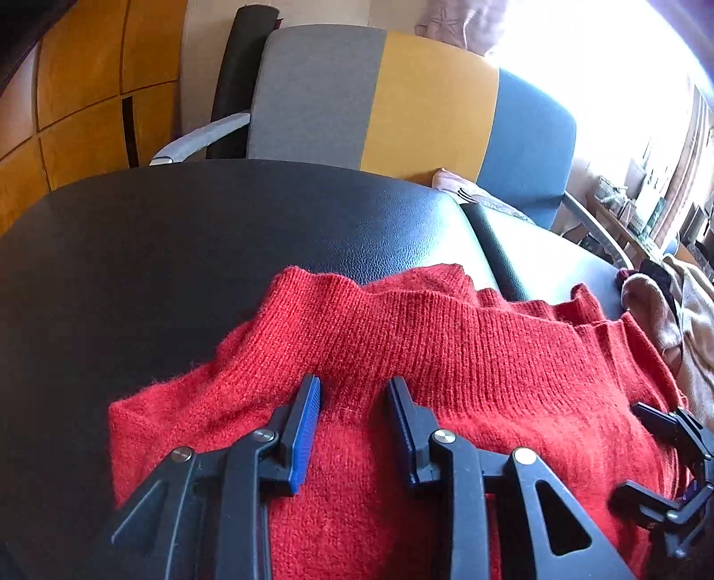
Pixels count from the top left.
The distance from the camera to the surface at column 338, row 300 is 13.5 centimeters.
The surface at column 449, row 167 sits 64.9 centimeters from the camera.
Of the surface at column 201, row 486 and the surface at column 373, row 354, the more remote from the camera is the surface at column 373, row 354.
Comparing how far the surface at column 503, row 272 and the surface at column 446, row 283 are from the camera, the farther is the surface at column 503, row 272.
Going straight from the surface at column 449, row 167 to the surface at column 201, row 486 covers 79.6 centimeters.
